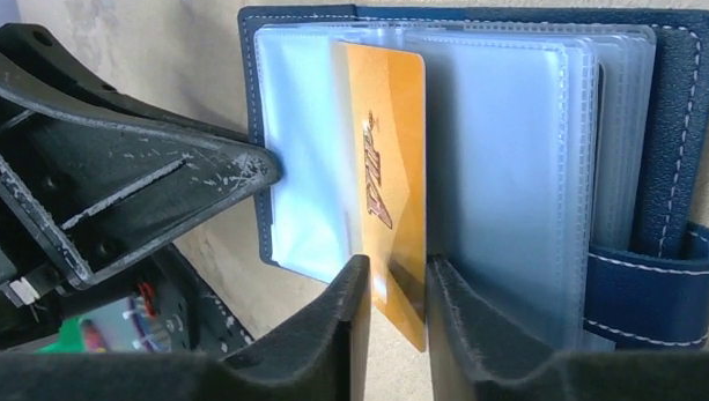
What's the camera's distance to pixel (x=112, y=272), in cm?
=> Roughly 19.8 centimetres from the viewpoint.
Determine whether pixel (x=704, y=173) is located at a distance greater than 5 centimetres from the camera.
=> Yes.
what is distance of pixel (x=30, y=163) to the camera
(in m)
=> About 0.189 metres from the camera.
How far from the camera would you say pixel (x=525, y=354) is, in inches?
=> I'd say 2.9 inches.
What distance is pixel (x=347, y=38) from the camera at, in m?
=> The depth is 0.147 metres.
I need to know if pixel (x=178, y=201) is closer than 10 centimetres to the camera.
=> No.
